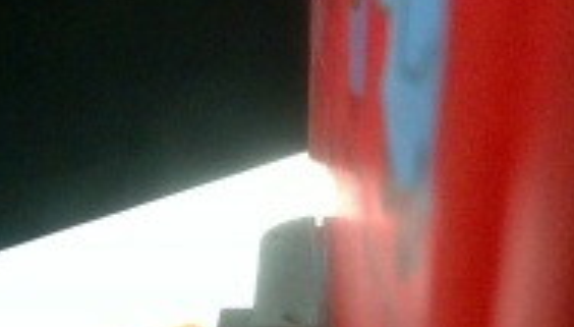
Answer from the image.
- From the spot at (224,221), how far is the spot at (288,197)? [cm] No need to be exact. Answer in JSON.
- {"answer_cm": 6}
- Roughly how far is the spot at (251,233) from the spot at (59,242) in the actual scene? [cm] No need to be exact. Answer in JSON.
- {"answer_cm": 13}
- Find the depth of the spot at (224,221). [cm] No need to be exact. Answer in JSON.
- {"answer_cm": 48}
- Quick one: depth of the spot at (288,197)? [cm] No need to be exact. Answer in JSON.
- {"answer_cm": 52}
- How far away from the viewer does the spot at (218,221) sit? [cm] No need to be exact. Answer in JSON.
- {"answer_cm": 48}
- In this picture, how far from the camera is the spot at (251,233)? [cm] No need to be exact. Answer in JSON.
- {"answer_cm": 45}
